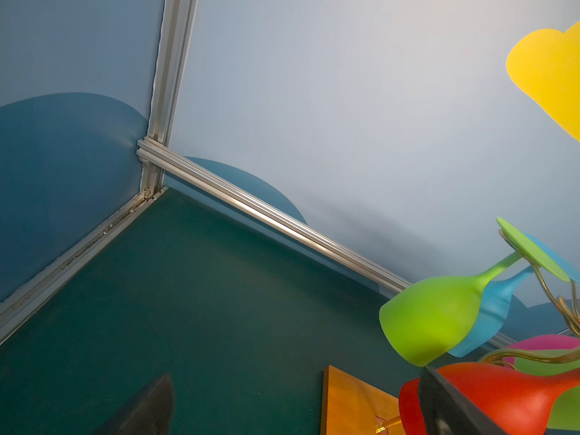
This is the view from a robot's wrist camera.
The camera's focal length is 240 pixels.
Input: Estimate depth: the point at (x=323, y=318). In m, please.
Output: About 0.480 m from the camera.
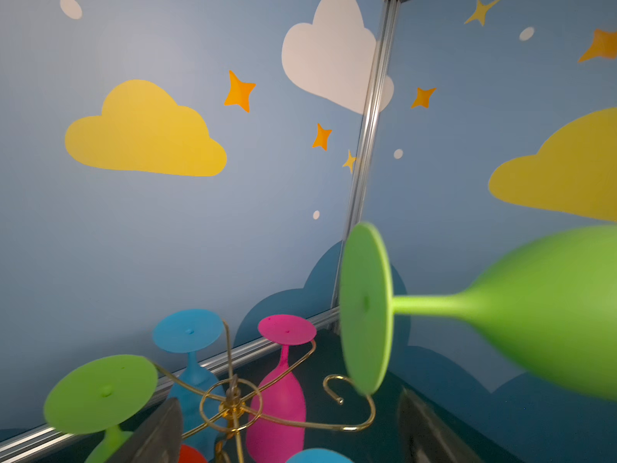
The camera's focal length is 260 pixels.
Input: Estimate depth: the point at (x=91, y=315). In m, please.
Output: About 0.416 m from the camera.
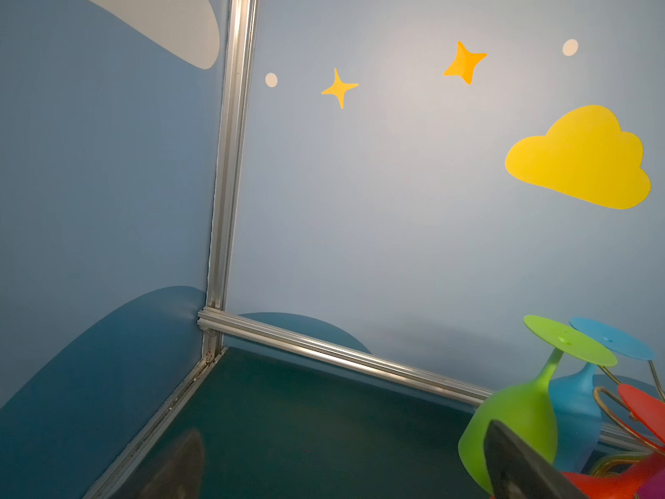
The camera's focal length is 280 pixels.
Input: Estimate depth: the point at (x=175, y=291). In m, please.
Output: About 0.505 m from the camera.
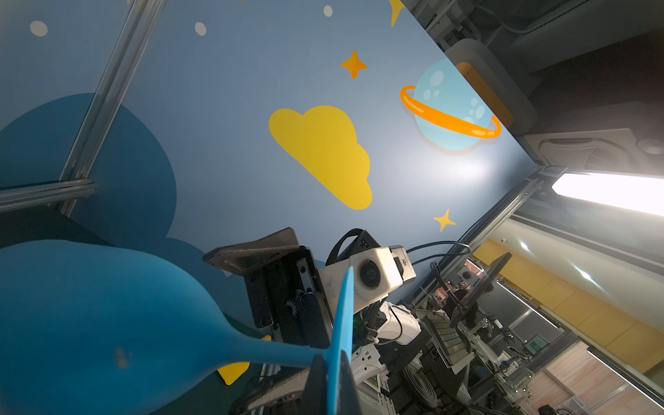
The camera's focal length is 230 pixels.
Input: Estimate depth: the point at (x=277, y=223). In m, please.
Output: About 0.707 m from the camera.
